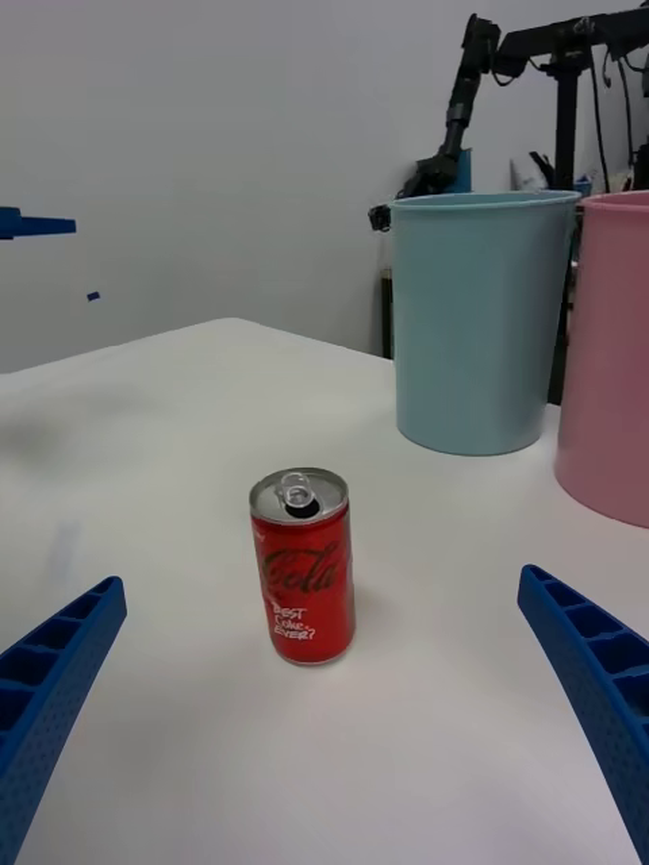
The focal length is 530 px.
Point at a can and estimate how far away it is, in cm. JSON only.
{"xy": [304, 564], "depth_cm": 26.4}
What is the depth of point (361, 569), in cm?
36.9
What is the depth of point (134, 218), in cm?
137.3
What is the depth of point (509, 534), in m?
0.393
